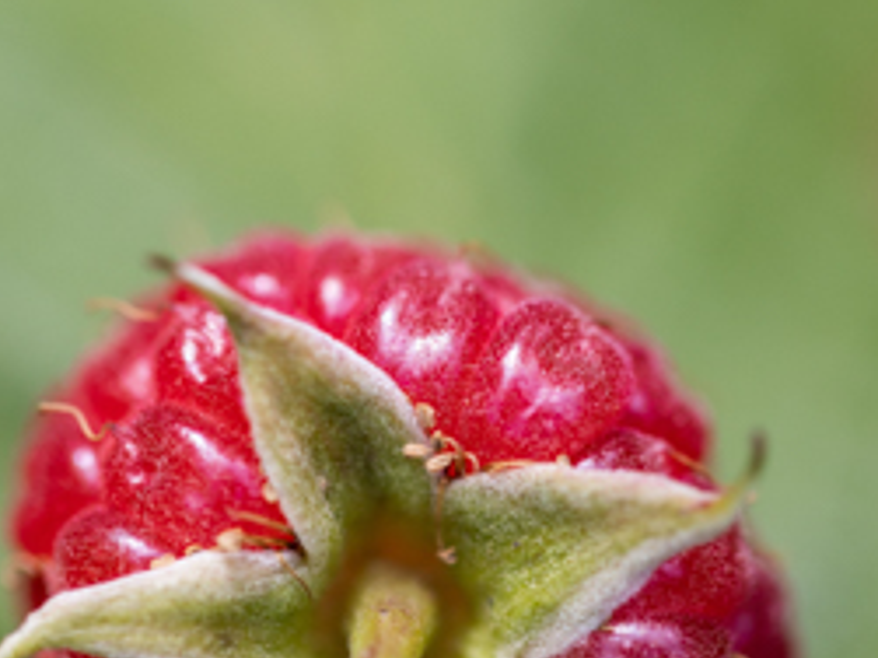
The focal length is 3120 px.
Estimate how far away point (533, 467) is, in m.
0.076
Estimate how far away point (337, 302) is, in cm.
8.1
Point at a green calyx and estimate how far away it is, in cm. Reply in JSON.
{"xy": [414, 652], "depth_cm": 7.5}
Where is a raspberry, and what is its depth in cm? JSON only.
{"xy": [473, 425], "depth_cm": 7.8}
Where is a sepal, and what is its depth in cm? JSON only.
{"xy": [183, 631], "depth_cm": 7.6}
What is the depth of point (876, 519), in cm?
10.5
